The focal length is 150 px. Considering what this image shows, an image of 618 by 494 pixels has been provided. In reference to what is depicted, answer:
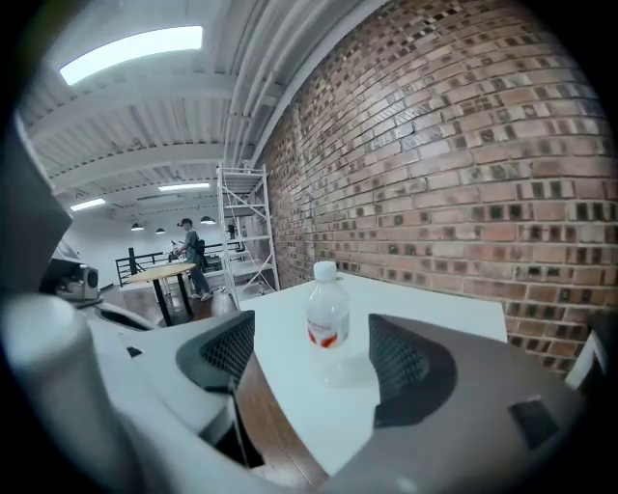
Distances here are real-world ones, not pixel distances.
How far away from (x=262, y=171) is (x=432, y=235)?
79.79 inches

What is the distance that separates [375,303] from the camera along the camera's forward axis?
1.560 feet

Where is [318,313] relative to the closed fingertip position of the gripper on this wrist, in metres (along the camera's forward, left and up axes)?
(0.082, -0.017, -0.041)

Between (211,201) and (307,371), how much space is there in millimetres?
5774

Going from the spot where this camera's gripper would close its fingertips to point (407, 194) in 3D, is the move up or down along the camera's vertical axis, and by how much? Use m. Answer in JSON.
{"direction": "up", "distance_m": 0.253}

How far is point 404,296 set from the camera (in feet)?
1.571

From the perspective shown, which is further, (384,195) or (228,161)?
(228,161)

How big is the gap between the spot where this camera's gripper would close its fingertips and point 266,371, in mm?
270

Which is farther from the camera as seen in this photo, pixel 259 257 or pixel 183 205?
pixel 183 205

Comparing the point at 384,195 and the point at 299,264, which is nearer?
the point at 384,195

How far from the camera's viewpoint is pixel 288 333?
14.77 inches

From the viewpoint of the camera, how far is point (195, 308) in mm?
2129

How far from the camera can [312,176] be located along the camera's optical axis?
3.324 feet

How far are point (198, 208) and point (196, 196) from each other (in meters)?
0.447

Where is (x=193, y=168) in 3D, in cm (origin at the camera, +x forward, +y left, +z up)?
(285.4, 297.9, 194.4)

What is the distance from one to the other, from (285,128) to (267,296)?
1579 millimetres

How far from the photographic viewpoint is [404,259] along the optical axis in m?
0.553

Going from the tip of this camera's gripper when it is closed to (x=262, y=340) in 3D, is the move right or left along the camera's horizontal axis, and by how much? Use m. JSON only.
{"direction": "left", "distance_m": 0.127}

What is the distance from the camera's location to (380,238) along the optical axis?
25.09 inches

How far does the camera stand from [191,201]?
4097 mm

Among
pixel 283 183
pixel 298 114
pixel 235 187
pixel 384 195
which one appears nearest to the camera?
pixel 384 195

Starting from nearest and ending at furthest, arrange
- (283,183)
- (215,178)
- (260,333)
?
(260,333)
(283,183)
(215,178)

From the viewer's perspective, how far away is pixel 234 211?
72.98 inches

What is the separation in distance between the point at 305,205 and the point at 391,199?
71.0 cm

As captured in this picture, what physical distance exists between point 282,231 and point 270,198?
0.538 meters

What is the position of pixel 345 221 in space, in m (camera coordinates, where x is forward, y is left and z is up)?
(0.817, -0.197, 0.134)

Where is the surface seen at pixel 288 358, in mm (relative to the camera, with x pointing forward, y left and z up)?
(282, 52, -262)
